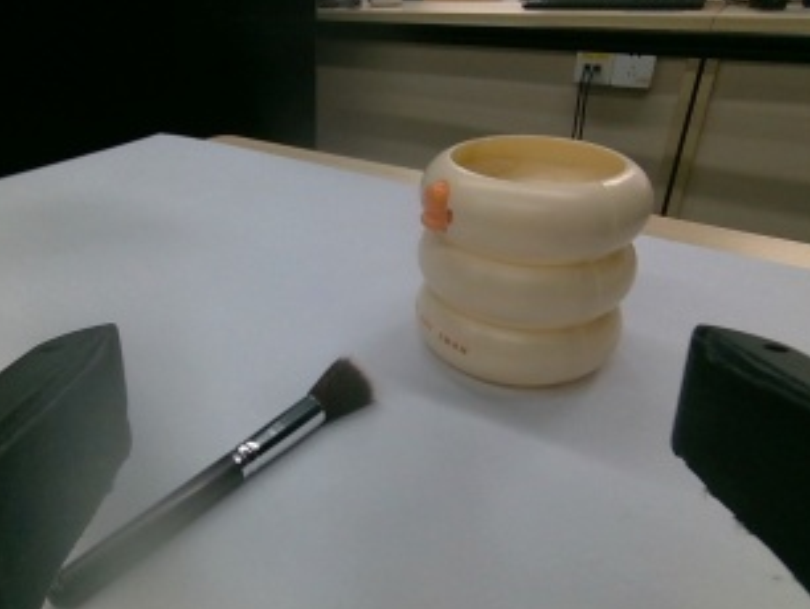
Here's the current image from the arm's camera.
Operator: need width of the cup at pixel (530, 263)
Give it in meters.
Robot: Something like 0.096 metres.
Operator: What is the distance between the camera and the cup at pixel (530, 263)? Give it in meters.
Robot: Close to 0.241 metres.
